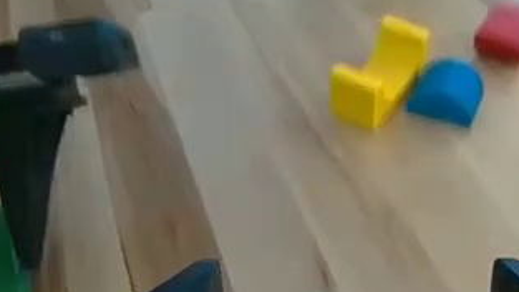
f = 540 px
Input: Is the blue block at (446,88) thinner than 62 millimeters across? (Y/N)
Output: Y.
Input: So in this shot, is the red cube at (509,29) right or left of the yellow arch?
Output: Right.
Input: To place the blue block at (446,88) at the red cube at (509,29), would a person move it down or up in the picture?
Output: Up.
